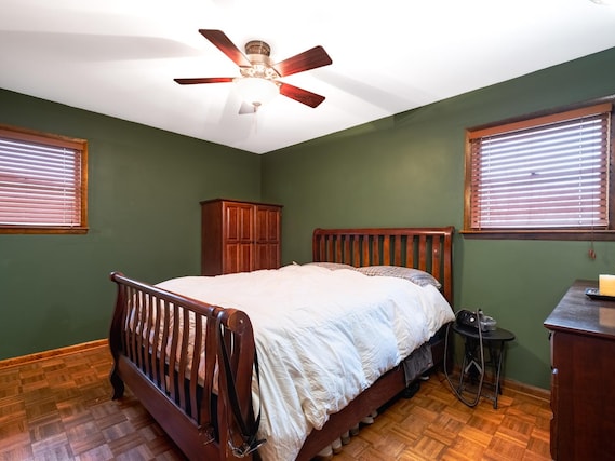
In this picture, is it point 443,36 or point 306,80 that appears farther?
point 306,80

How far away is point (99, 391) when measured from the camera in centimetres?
232

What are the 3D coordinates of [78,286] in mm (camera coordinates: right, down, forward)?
(-2420, 593, 3060)

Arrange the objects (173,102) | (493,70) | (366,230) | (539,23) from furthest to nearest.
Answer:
(366,230), (173,102), (493,70), (539,23)

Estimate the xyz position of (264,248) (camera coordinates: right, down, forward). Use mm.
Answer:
(-629, 263, 4286)

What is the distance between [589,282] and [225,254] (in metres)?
3.36

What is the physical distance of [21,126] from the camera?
2724mm

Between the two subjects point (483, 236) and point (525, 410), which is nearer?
point (525, 410)

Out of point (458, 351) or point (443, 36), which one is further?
point (458, 351)

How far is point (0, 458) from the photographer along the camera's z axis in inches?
63.0

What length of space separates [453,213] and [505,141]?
0.72 metres

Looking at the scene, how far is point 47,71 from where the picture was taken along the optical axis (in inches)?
92.4

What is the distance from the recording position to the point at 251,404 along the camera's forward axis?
1.21 meters

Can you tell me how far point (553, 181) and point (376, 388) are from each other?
2075 mm

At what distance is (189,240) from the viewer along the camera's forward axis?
13.0ft

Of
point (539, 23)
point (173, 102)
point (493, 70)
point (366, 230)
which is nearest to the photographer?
point (539, 23)

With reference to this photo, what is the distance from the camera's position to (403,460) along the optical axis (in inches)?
67.2

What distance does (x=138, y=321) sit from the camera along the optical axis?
78.1 inches

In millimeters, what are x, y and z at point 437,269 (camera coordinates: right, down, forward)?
(1202, 364, 2885)

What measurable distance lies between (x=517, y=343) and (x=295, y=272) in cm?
196

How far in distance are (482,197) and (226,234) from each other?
9.18 feet

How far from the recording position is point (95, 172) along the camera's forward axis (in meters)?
3.18

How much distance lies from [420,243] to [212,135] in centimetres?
290
